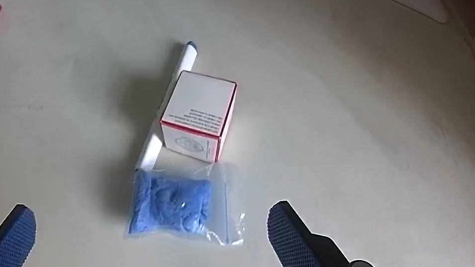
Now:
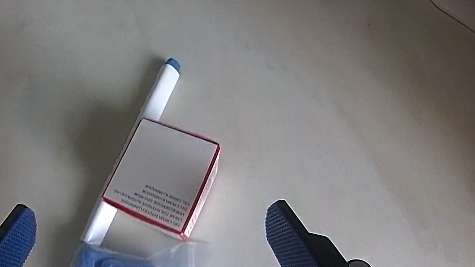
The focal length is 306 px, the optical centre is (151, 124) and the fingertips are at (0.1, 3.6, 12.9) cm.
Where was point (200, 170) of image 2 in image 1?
[226, 98]
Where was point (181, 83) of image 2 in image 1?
[199, 57]
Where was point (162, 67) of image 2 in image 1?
[184, 47]
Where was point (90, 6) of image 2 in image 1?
[116, 9]
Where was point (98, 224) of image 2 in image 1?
[150, 154]
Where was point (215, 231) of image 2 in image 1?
[237, 155]
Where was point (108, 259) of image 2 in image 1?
[161, 178]
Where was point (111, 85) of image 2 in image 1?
[144, 63]
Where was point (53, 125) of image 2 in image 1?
[100, 93]
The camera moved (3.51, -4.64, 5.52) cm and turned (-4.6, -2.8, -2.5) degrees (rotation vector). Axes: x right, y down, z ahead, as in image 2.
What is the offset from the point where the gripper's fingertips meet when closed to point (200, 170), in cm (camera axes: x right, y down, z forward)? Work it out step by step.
In image 1: (226, 98)
Lens distortion: small
With the camera's turn undone = (226, 98) rotated by (4.6, 2.8, 2.5) degrees = (245, 76)
Shift in y = 76 - 170 = -94 px
Pixels from centre = 76 - 124 = -48 px
Depth = (focal length * move down - pixels from centre * move ahead) / shift = (306 * (-4.64) - (-48) * 5.52) / (-94) = (-1419.84 - (-264.96)) / (-94) = -1154.88 / (-94) = 12.3 cm
Right of the camera = (x - centre x) * depth / focal length = (200 - 151) * 12.3 / 306 = 2.0 cm
Down from the camera = (y - centre y) * depth / focal length = (170 - 124) * 12.3 / 306 = 1.8 cm
Offset = (right, down, depth) - fingertips = (2.0, 1.8, 12.3) - (0.1, 3.6, 12.9) = (1.9, -1.8, -0.6) cm
Between the fingers? no
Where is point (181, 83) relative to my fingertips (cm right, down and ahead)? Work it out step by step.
In image 1: (199, 57)
Lens distortion: small
With the camera's turn undone = (199, 57) rotated by (4.6, 2.8, 2.5) degrees = (219, 33)
Shift in y = 33 - 83 = -50 px
Pixels from centre = 33 - 124 = -91 px
Depth = (focal length * move down - pixels from centre * move ahead) / shift = (306 * (-4.64) - (-91) * 5.52) / (-50) = (-1419.84 - (-502.32)) / (-50) = -917.52 / (-50) = 18.4 cm
Right of the camera = (x - centre x) * depth / focal length = (181 - 151) * 18.4 / 306 = 1.8 cm
Down from the camera = (y - centre y) * depth / focal length = (83 - 124) * 18.4 / 306 = -2.5 cm
Offset = (right, down, depth) - fingertips = (1.8, -2.5, 18.4) - (0.1, 3.6, 12.9) = (1.7, -6.1, 5.5) cm
Between the fingers? no
